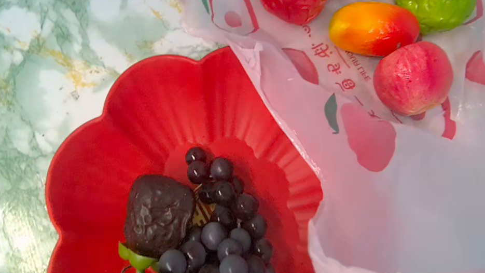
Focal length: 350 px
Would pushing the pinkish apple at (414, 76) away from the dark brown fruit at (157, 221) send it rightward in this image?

Yes.

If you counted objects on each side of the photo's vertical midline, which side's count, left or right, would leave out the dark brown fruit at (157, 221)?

Right.

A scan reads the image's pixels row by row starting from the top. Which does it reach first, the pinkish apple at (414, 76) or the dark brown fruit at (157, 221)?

The pinkish apple.

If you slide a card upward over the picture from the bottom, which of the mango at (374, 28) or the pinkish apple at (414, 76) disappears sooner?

The pinkish apple.

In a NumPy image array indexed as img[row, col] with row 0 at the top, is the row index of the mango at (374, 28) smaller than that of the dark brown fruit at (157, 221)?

Yes.

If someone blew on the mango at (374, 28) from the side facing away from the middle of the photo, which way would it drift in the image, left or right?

Left.

